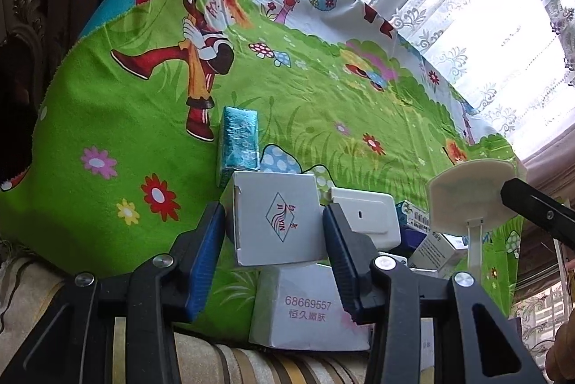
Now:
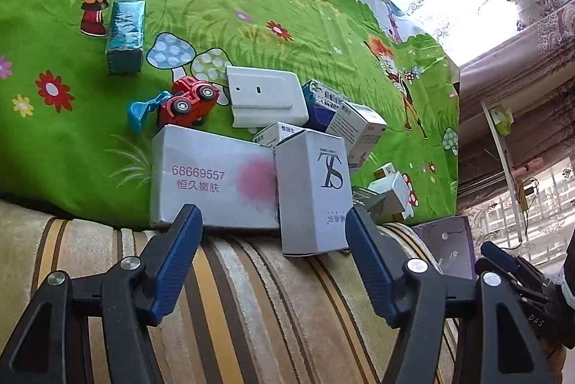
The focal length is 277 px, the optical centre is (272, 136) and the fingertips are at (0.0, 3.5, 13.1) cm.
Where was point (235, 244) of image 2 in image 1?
[329, 366]
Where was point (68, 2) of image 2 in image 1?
[173, 96]
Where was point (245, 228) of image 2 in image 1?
[341, 351]
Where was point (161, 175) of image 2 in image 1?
[274, 305]
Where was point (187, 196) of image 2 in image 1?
[296, 325]
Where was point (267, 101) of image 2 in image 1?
[367, 226]
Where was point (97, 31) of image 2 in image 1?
[204, 134]
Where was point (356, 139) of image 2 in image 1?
[442, 264]
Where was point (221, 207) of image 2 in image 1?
[325, 336]
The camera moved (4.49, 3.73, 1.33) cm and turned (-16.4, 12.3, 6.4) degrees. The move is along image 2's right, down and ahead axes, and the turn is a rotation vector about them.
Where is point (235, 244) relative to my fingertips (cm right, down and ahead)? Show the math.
Match in image 1: (329, 366)
Lens distortion: too large to triangulate
Estimated depth ≈ 18.0 cm
Right of the camera ≈ -2.5 cm
Down from the camera ≈ 7.4 cm
Offset = (right, down, depth) − fingertips = (-2.5, 7.4, 18.0) − (0.0, 3.5, 13.1) = (-2.5, 3.9, 4.9) cm
Would closing now pinch that exact spot? no
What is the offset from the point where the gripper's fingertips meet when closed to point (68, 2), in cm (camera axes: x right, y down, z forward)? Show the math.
Match in image 1: (173, 96)
Lens distortion: too large to triangulate
Estimated depth ≈ 17.9 cm
Right of the camera ≈ -18.6 cm
Down from the camera ≈ -12.2 cm
Offset = (right, down, depth) − fingertips = (-18.6, -12.2, 17.9) − (0.0, 3.5, 13.1) = (-18.6, -15.7, 4.8) cm
Would closing now pinch that exact spot? no
